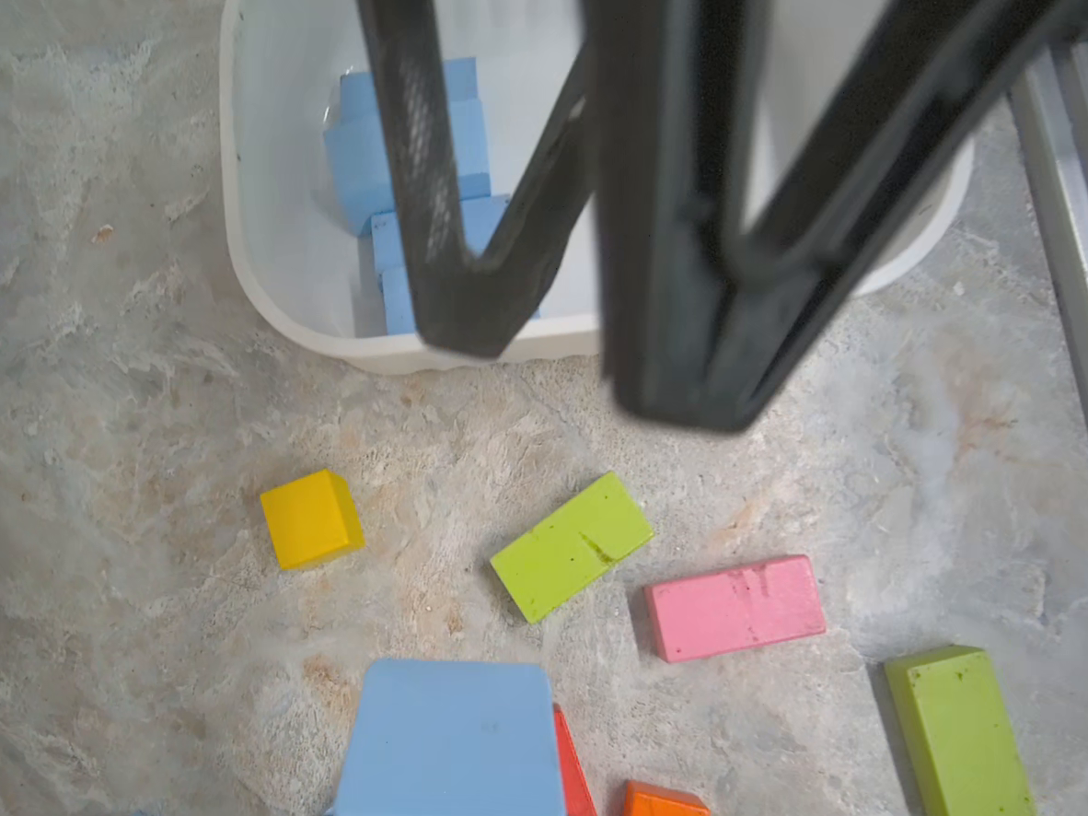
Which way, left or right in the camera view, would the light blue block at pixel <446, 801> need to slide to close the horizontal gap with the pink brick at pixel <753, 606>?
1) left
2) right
2
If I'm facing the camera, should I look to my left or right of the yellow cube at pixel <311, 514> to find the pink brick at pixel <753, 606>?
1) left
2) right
1
